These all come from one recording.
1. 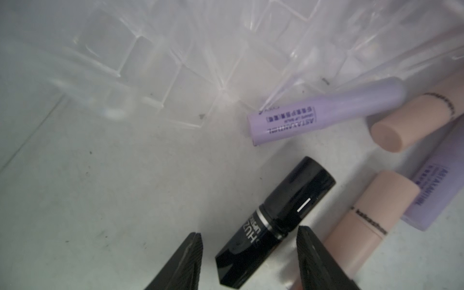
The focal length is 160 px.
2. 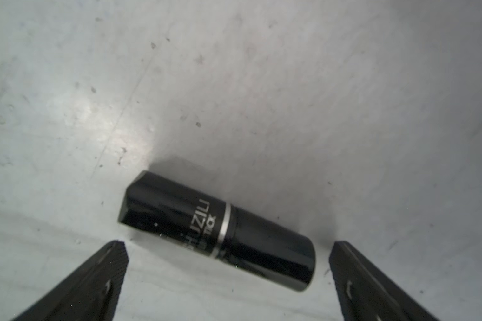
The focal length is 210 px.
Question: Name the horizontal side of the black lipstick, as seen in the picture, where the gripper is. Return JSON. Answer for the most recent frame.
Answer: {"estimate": "right"}

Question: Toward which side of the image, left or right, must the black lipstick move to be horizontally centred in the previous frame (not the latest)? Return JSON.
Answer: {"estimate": "left"}

